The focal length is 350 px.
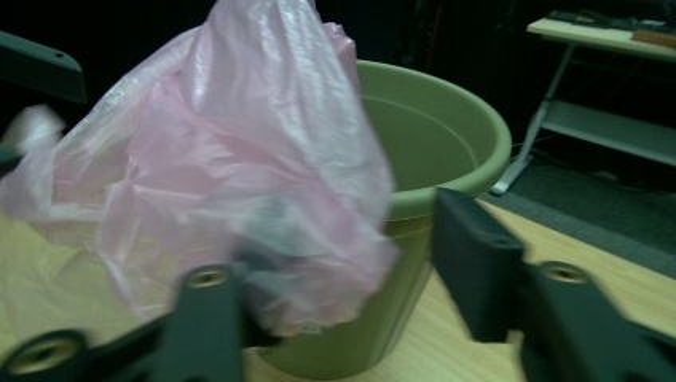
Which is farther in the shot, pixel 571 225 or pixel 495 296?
pixel 571 225

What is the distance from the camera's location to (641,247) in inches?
55.97

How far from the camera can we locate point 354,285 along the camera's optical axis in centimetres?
8.1

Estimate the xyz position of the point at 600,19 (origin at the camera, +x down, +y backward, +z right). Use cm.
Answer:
(-64.8, -130.0, 99.4)

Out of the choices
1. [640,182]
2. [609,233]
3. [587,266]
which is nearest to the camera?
[587,266]

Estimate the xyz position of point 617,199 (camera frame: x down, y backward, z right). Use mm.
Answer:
(44, -1697, 1384)

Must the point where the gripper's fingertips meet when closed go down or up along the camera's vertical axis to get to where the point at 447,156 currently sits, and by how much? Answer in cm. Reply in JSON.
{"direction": "up", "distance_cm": 3.4}

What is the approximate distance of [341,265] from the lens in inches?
3.12

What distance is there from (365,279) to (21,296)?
384 millimetres

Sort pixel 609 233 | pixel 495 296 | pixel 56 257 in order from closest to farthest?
pixel 495 296, pixel 56 257, pixel 609 233

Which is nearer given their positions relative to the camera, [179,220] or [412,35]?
[179,220]

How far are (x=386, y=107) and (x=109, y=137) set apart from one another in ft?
0.793

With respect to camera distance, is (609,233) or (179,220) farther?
(609,233)

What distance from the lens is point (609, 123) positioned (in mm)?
1595

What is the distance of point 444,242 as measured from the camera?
3.38 inches

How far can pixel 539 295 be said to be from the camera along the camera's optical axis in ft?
0.200

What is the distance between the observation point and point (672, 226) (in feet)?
5.083

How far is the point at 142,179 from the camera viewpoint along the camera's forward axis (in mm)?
95

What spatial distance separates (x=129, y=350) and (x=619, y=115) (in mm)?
2049

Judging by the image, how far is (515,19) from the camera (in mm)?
1381

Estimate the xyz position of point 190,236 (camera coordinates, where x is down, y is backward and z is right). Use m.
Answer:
(0.011, -0.087, -0.037)

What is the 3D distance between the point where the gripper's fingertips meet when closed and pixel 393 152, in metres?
0.221

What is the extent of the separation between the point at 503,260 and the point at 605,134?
199.5 centimetres

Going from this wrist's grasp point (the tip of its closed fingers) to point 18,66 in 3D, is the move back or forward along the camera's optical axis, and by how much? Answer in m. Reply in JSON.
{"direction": "forward", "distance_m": 0.049}

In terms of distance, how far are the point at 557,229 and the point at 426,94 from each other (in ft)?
4.935

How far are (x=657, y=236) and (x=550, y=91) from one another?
30.67 inches

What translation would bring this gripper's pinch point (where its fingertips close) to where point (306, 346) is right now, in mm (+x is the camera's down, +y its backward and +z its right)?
(100, -124, -30)
